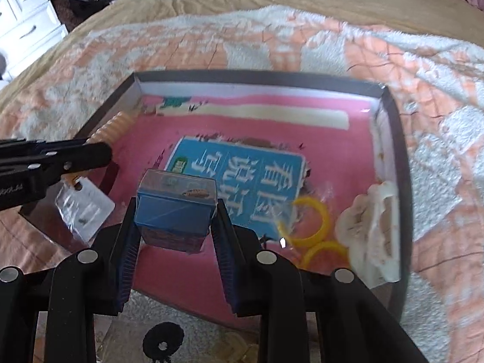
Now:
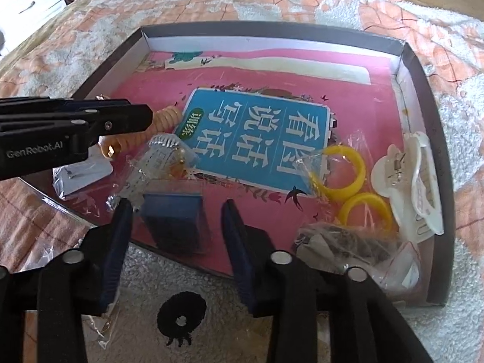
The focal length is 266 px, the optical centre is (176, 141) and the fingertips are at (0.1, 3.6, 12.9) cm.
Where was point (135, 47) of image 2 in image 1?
[129, 91]
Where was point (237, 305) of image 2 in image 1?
[209, 335]
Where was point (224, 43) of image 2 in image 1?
[211, 90]
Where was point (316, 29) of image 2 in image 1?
[299, 76]
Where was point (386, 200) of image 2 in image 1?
[346, 249]
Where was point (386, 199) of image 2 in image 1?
[345, 248]
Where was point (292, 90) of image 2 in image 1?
[271, 139]
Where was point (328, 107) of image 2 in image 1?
[304, 156]
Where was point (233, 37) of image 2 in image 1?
[219, 84]
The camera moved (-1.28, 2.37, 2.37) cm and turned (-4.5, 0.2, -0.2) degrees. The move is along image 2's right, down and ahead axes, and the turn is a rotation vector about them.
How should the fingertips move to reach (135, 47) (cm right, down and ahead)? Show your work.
Match in image 1: (129, 91)
Lens distortion: too large to triangulate
Depth ≈ 30.1 cm
Right of the camera ≈ -4.9 cm
Down from the camera ≈ -11.2 cm
Offset = (right, down, depth) - fingertips = (-4.9, -11.2, 30.1) - (0.1, 3.6, 12.9) = (-5.0, -14.8, 17.2) cm
If I closed now, would that point be between the fingertips? no
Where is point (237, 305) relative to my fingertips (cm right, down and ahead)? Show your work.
Match in image 1: (209, 335)
Lens distortion: too large to triangulate
Depth ≈ 12.4 cm
Right of the camera ≈ 3.4 cm
Down from the camera ≈ 9.1 cm
Offset = (right, down, depth) - fingertips = (3.4, 9.1, 12.4) - (0.1, 3.6, 12.9) = (3.3, 5.5, -0.5) cm
If I closed now, would that point be between the fingertips? no
